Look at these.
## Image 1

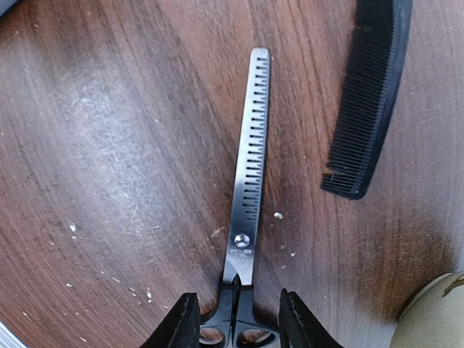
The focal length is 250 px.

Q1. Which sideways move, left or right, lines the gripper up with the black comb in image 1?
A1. right

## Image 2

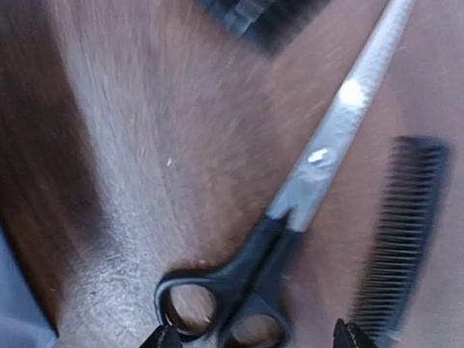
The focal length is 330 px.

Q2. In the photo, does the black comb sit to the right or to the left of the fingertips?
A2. right

